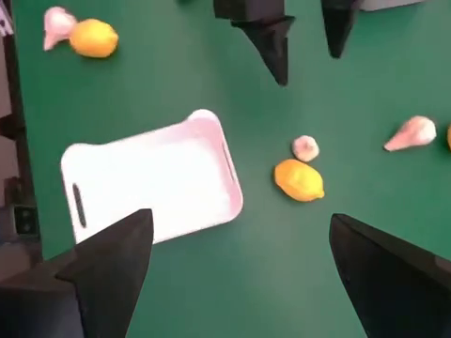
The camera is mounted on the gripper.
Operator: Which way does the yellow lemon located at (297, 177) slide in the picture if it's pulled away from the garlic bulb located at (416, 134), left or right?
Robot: left
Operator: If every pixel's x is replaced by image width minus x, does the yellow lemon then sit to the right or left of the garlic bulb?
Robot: right
